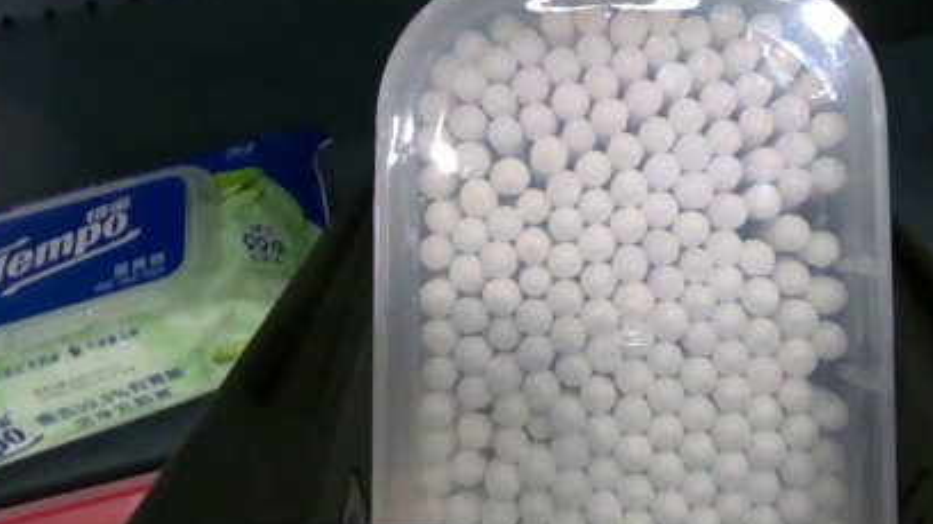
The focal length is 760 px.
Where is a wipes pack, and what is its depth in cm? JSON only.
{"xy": [60, 314], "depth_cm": 26.5}
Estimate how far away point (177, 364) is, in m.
0.276
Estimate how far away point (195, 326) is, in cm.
27.0
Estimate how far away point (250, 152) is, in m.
0.328
